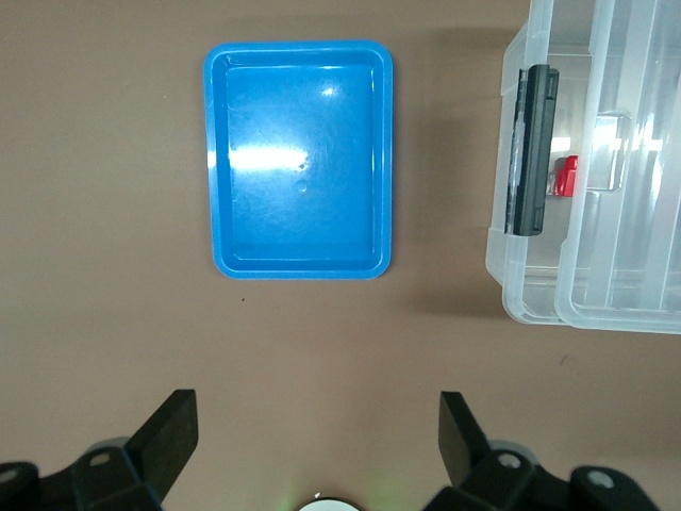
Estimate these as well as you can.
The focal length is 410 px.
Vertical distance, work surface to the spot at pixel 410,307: 0 mm
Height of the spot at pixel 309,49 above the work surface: 31 mm
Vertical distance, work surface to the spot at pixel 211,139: 25 mm
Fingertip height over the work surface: 477 mm
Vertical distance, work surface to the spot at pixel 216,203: 24 mm
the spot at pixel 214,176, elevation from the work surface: 24 mm
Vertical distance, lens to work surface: 628 mm
